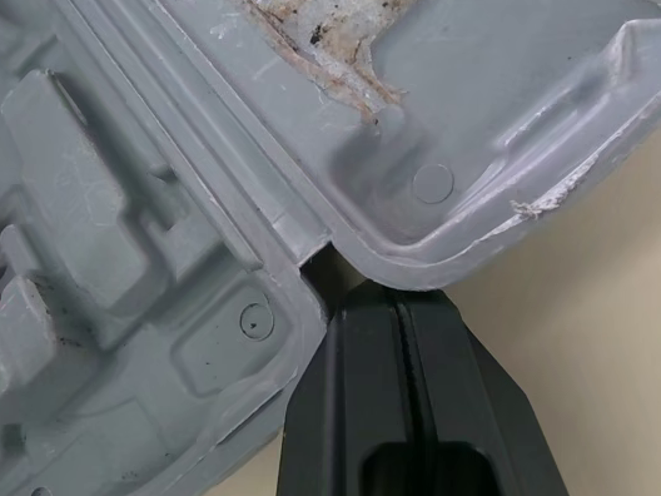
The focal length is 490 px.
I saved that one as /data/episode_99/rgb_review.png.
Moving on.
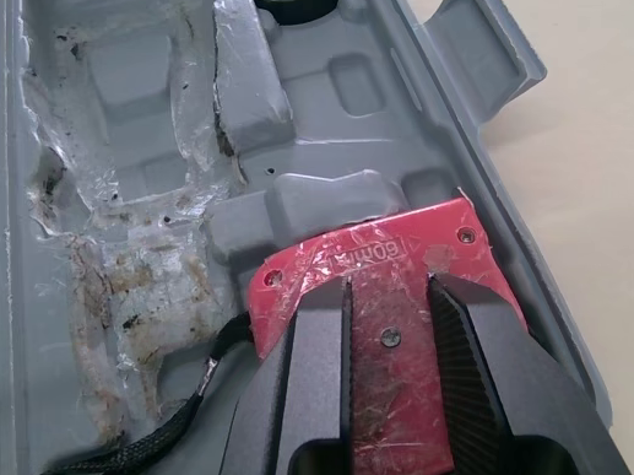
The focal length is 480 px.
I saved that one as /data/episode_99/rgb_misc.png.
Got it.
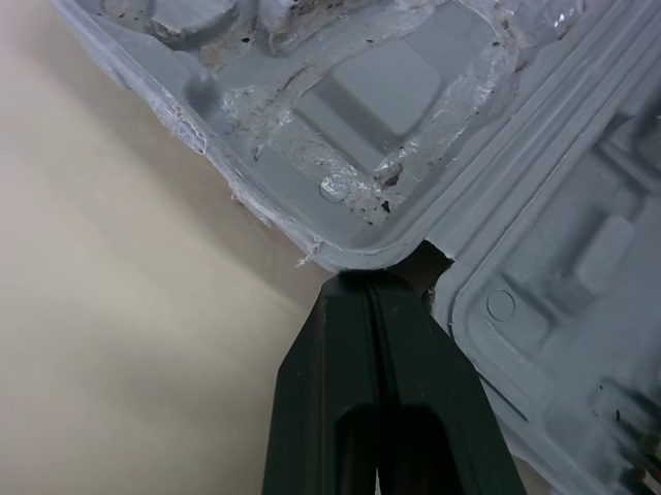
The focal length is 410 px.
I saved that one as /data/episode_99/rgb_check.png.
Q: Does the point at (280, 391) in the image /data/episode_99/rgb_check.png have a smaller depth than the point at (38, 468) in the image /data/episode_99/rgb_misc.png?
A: yes
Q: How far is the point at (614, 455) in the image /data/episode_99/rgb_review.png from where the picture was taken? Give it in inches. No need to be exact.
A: 3 inches
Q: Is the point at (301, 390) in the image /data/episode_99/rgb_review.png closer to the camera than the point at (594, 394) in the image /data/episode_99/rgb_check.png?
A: yes
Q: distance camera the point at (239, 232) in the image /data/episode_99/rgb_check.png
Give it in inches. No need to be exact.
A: 4 inches
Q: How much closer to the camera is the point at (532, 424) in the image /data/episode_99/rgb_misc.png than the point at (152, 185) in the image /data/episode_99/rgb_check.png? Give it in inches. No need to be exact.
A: 2 inches
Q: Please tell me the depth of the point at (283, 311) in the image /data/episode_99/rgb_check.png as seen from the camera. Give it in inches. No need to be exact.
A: 4 inches
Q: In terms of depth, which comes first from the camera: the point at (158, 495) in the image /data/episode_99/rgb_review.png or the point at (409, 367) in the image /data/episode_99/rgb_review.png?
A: the point at (409, 367) in the image /data/episode_99/rgb_review.png
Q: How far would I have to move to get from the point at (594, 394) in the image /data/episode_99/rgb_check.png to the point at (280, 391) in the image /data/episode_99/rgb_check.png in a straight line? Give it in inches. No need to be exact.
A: 4 inches
